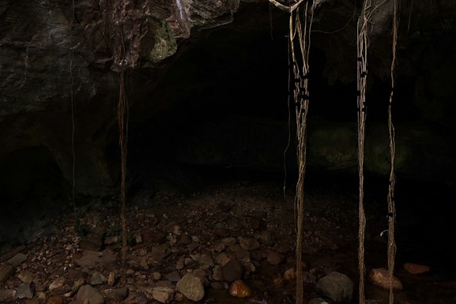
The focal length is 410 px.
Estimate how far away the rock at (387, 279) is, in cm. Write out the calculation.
Endpoints: (371, 270), (401, 291)
Actual size ≈ 38.2 cm
Apparent size = √((401 − 371)² + (291 − 270)²) = 37 px
Distance = focal length × actual size ÷ apparent size = 410 × 38.2 ÷ 37 = 423.3 cm
